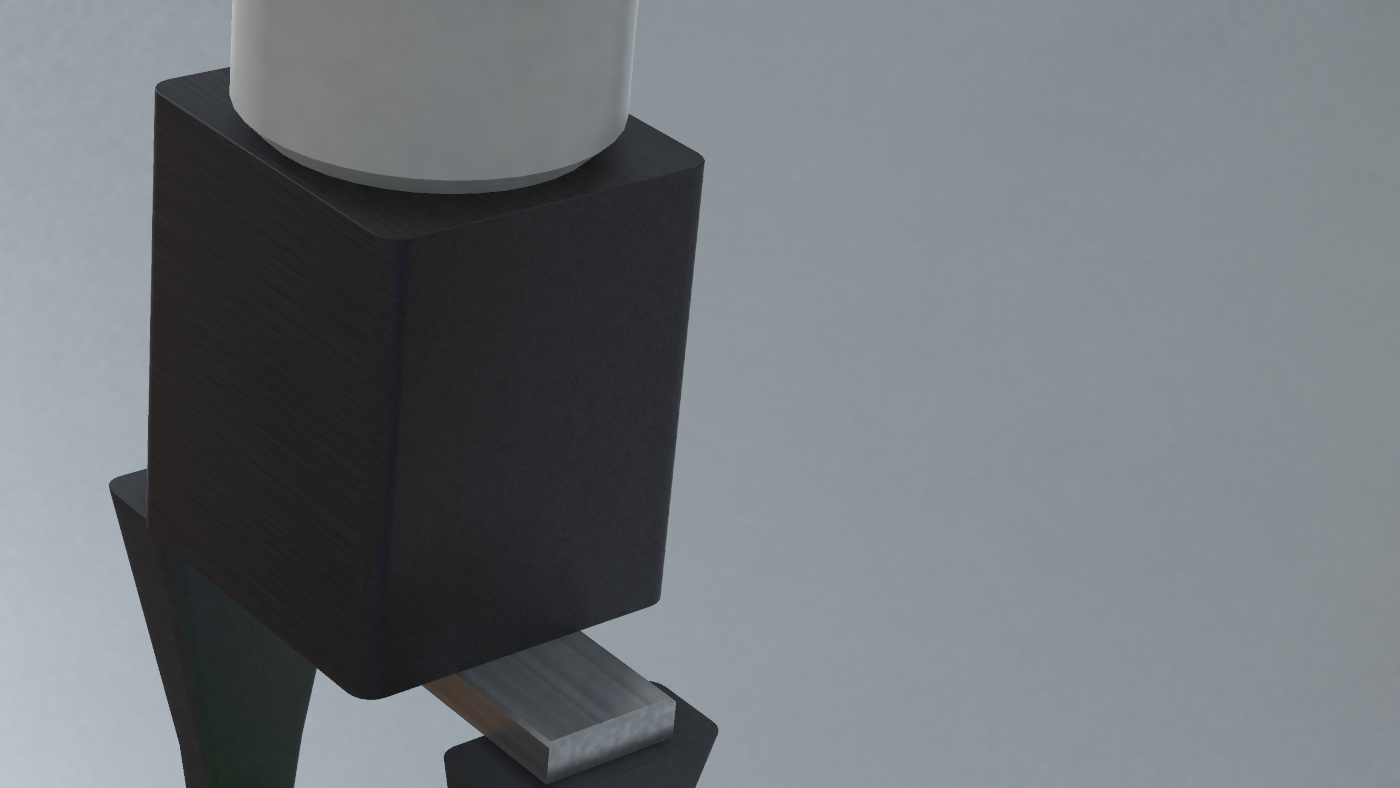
What depth does the camera see the surface at <1269, 429> at?
Approximately 854 mm.
Report the depth value at the surface at <571, 409>.
Approximately 392 mm.
Depth of the surface at <237, 142> from the viewer?
Approximately 383 mm.
what's the gap in depth from the surface at <518, 127> to the surface at <49, 690>
Approximately 403 mm.
How far is it from the surface at <237, 142> over to the surface at <518, 127>?
Approximately 35 mm.
Need depth of the surface at <647, 202> from the camera.
Approximately 386 mm.
